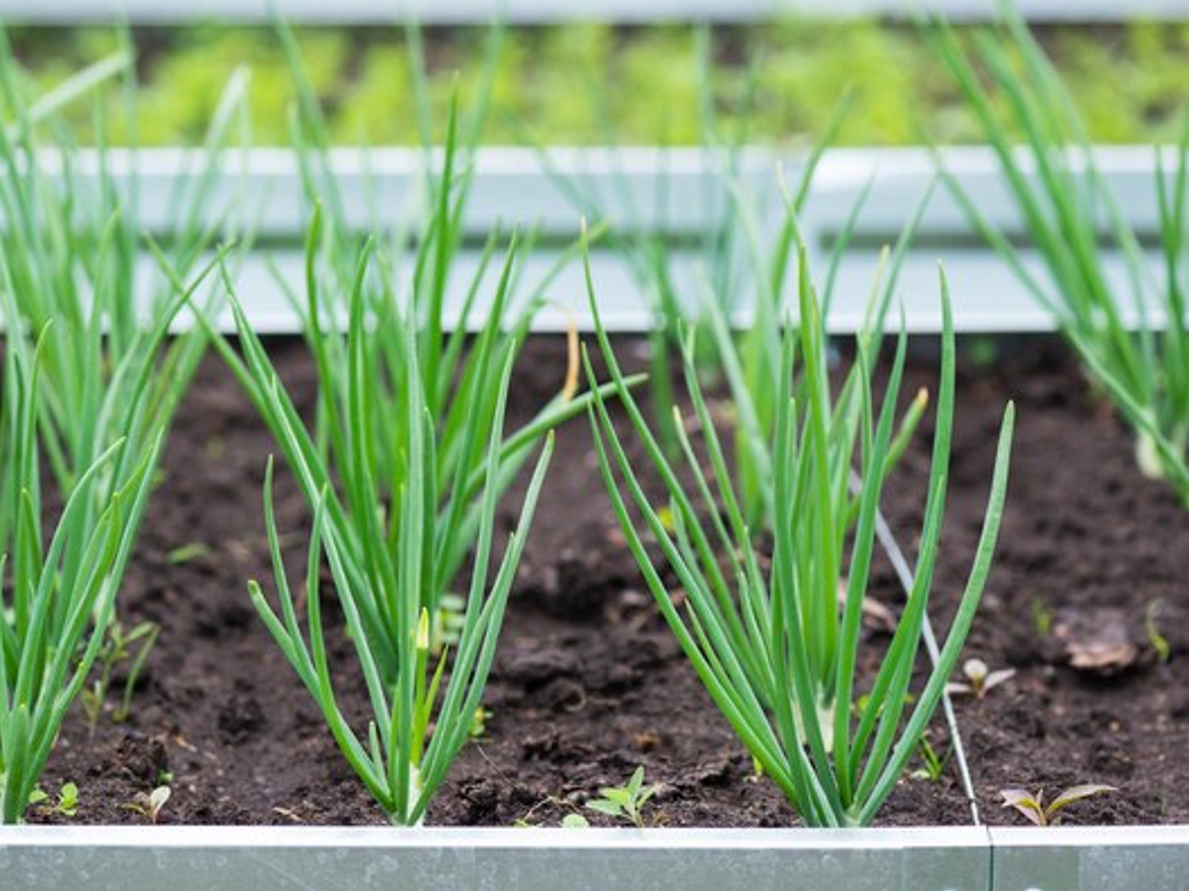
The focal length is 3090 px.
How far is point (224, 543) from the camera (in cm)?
173.1
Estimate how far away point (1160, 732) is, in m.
1.524
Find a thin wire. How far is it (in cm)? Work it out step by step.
Pixel: (928, 646)
Endpoints: (852, 471), (982, 822)
Apparent span = sqrt((982 - 852)^2 + (822 - 471)^2) = 374 px
Actual span ≈ 20.1 cm
Depth = focal length * actual span / apparent span = 3090 * 20.1 / 374 = 166.1 cm
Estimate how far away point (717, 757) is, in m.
1.477
